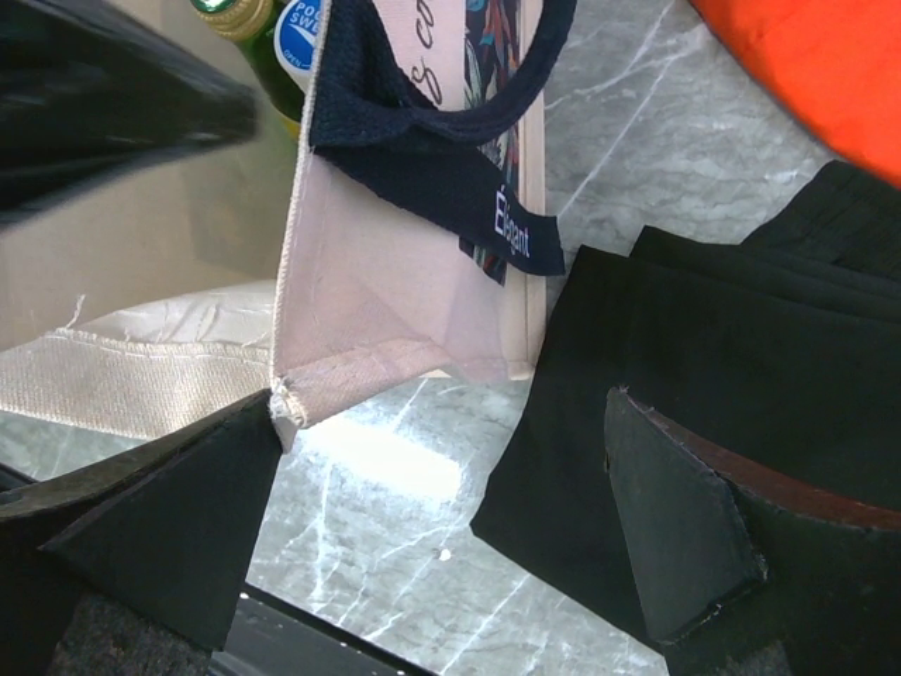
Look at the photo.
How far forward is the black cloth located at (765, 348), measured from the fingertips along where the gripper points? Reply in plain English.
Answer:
The forward offset of the black cloth located at (765, 348) from the gripper's fingertips along the approach axis is 3.8 inches.
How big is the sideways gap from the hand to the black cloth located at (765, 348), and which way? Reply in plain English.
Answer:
Seen from the wrist camera, the black cloth located at (765, 348) is offset from the fingertips by 6.4 inches right.
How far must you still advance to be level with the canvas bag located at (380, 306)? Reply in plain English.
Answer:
The canvas bag located at (380, 306) lies ahead of the gripper tips, along the gripper axis, by 0.8 inches.
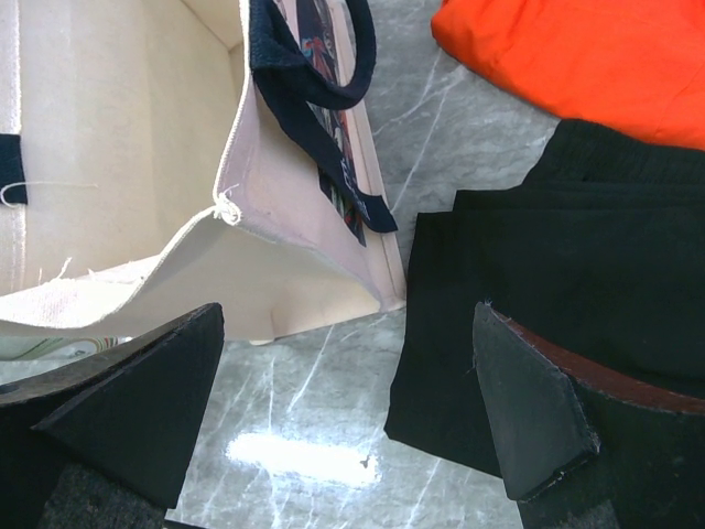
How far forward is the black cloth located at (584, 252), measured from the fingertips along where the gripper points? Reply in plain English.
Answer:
The forward offset of the black cloth located at (584, 252) from the gripper's fingertips along the approach axis is 5.0 inches.
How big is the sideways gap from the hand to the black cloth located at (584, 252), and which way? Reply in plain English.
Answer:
Seen from the wrist camera, the black cloth located at (584, 252) is offset from the fingertips by 6.6 inches right.
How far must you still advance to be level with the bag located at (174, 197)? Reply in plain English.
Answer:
The bag located at (174, 197) lies ahead of the gripper tips, along the gripper axis, by 5.5 inches.
